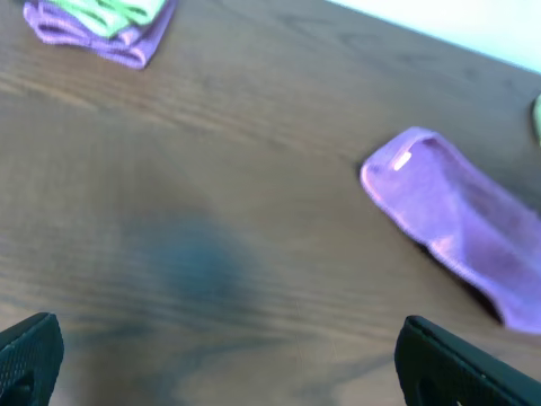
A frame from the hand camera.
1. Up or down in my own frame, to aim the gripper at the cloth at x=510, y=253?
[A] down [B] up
A
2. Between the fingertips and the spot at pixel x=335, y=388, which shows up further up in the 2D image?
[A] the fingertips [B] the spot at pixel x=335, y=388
A
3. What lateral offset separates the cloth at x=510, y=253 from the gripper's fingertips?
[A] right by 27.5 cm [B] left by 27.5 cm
A
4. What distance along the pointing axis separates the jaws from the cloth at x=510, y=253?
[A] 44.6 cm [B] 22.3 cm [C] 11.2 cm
B
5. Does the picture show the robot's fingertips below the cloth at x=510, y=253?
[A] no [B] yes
B
